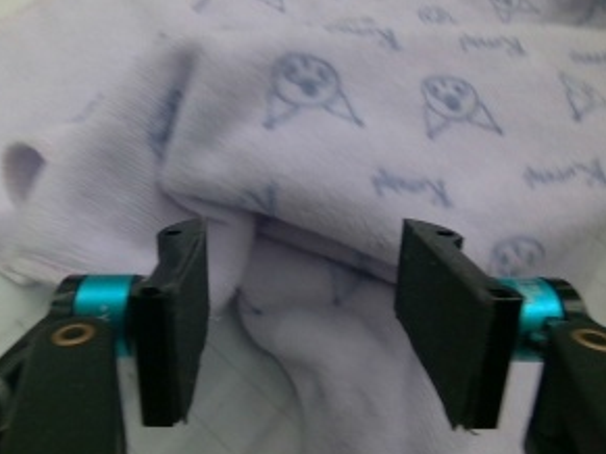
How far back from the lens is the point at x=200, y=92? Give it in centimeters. 12.2
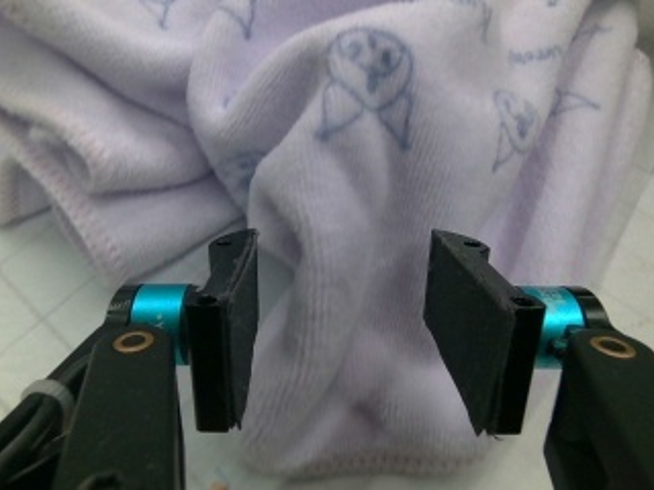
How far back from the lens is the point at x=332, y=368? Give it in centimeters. 9.6
